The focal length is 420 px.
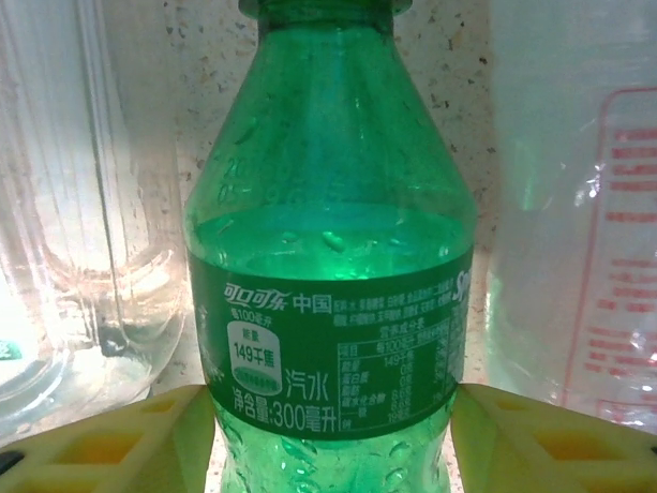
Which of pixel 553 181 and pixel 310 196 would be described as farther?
pixel 553 181

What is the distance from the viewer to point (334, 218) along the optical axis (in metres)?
0.071

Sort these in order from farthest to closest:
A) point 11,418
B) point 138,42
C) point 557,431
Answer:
point 11,418 → point 138,42 → point 557,431

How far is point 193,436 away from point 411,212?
59 millimetres

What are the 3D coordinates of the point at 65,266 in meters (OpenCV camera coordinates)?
(-0.080, 0.006, 0.126)

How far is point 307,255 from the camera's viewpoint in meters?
0.070

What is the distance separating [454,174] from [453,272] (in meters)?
0.020

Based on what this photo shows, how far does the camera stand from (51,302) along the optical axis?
126 mm

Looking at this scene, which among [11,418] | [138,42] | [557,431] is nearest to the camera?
[557,431]

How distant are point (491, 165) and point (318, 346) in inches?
3.11

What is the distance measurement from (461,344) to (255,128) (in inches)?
2.43

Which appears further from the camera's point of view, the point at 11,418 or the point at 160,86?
the point at 11,418

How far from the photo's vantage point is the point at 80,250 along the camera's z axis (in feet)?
0.409

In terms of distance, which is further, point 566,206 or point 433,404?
point 566,206

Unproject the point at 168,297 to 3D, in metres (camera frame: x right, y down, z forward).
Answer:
(-0.050, 0.016, 0.131)

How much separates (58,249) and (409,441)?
11.2 centimetres

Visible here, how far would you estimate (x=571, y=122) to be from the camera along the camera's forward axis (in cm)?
11.6

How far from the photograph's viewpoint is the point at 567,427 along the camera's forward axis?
0.230 feet

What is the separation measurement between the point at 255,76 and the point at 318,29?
0.049 ft

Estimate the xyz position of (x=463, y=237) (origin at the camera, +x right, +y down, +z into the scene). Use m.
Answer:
(0.026, -0.002, 0.082)

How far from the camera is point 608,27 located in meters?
0.111

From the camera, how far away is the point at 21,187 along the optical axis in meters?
0.117

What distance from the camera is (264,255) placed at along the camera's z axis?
72mm
